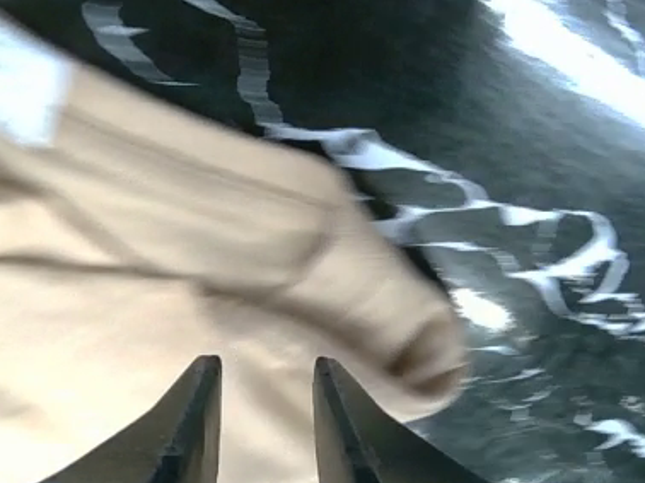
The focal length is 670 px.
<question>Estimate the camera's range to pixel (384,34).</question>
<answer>6.3 inches</answer>
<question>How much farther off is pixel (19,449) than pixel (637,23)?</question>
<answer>4.0 inches</answer>
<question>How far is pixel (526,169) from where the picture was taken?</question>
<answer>6.8 inches</answer>
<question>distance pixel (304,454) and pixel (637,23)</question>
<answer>6.2 inches</answer>
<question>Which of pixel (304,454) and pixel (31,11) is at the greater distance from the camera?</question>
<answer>Pixel (304,454)</answer>
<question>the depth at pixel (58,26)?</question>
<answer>6.6 inches</answer>
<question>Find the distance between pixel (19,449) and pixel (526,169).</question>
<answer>8.6 inches</answer>
